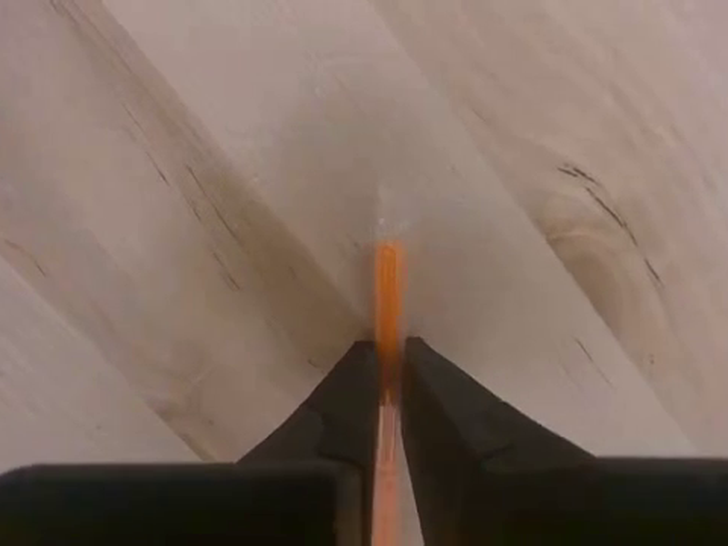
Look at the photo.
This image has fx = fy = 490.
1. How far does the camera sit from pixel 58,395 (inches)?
About 4.2 inches.
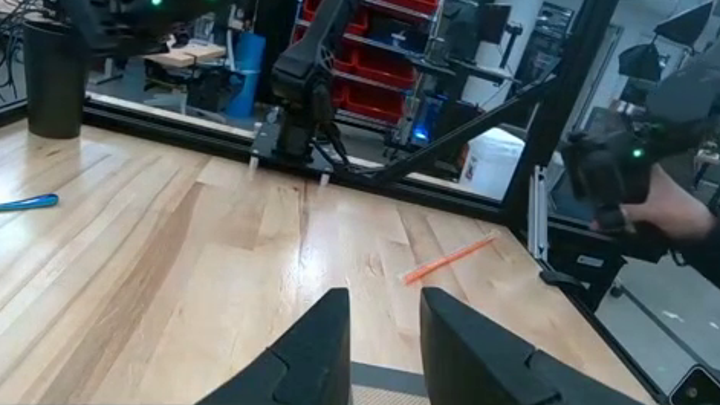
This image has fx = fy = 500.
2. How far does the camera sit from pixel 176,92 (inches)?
About 106.5 inches.
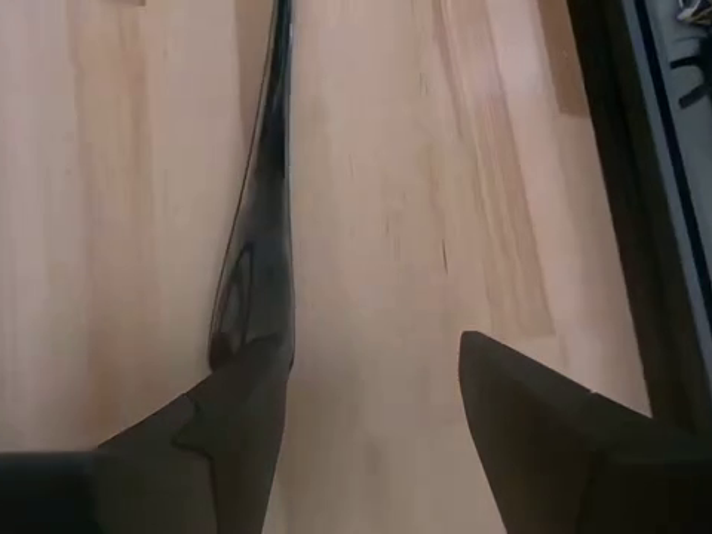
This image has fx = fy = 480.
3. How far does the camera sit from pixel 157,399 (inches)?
About 3.8 inches.
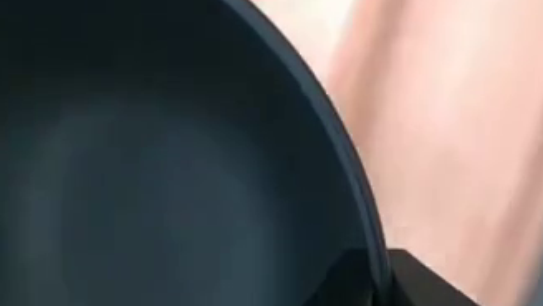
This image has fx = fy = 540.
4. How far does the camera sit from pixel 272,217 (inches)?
About 5.3 inches.
